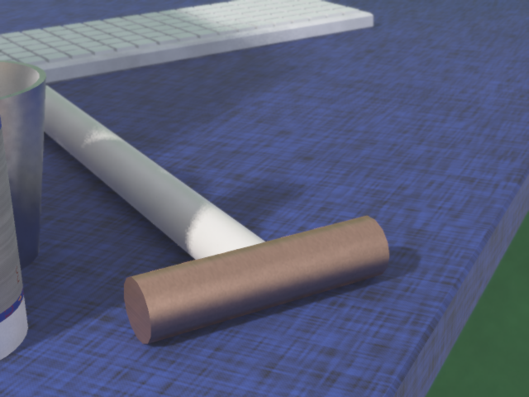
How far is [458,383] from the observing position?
1.227m

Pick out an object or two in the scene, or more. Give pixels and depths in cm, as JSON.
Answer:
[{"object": "hammer", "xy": [208, 231], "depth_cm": 41.2}]

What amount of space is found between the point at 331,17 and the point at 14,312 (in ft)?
1.847

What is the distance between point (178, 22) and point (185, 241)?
45.9 centimetres

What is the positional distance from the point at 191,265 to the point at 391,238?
0.399 ft

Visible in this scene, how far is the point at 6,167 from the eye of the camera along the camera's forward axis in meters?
0.357

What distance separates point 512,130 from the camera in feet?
1.978

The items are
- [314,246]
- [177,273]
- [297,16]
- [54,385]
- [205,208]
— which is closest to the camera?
[54,385]

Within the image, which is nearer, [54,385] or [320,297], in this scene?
[54,385]

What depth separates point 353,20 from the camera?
871mm

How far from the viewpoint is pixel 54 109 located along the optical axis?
58.4 cm

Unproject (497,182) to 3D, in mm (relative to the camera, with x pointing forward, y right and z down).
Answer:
(521, 126, -9)

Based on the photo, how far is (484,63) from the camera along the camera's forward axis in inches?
29.88

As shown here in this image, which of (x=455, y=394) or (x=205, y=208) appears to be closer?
(x=205, y=208)

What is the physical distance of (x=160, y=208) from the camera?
1.471 feet

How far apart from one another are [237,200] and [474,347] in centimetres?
76.9

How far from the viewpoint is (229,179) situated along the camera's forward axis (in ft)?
1.751

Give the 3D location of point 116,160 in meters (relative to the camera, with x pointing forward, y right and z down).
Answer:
(0.499, -0.077, -0.020)
